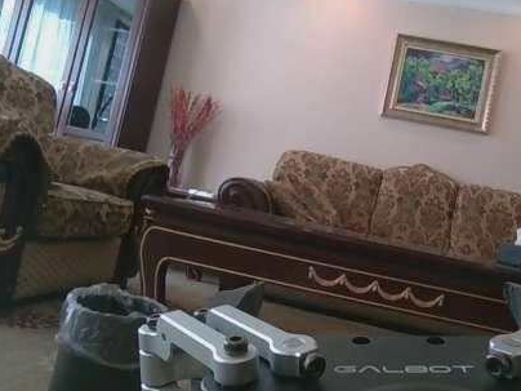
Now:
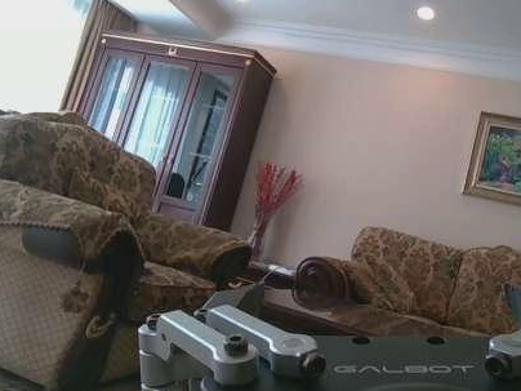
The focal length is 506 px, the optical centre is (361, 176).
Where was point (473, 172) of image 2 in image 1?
[392, 94]
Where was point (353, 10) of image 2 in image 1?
out of view
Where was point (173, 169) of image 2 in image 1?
[75, 99]
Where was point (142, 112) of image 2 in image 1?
[33, 36]
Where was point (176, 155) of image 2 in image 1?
[77, 82]
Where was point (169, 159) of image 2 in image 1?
[70, 86]
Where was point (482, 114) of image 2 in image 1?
[399, 36]
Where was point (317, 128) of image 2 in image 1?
[232, 53]
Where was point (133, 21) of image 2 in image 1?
out of view
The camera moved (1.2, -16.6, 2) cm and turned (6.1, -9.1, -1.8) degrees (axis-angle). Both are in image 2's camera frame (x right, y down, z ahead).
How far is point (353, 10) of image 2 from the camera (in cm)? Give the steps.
Same point in image 1: out of view, so can't triangulate
Estimated depth ~ 383.7 cm
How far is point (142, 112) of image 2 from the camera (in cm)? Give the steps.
Same point in image 1: (33, 36)
Lens distortion: too large to triangulate
Estimated depth ~ 411.9 cm
